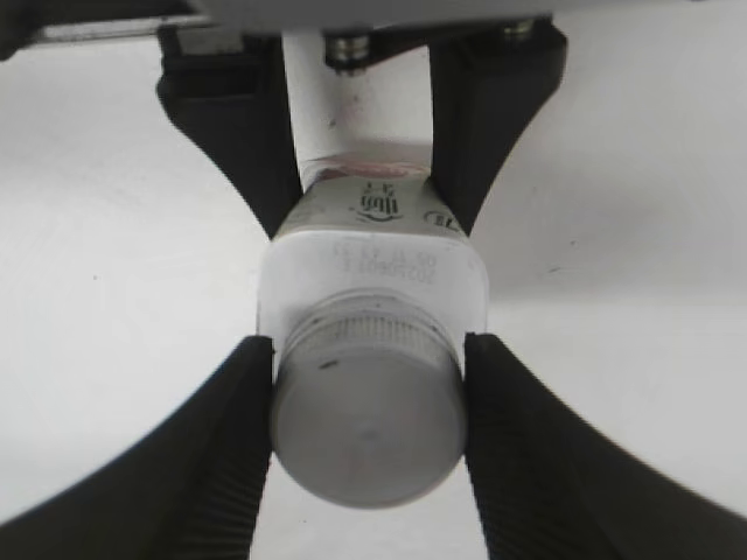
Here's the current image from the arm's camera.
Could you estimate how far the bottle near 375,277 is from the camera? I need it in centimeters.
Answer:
11.9 cm
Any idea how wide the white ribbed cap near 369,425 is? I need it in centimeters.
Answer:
3.5 cm
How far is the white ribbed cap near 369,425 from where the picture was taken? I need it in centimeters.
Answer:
10.6 cm
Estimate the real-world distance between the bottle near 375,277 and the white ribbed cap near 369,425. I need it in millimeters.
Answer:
30 mm
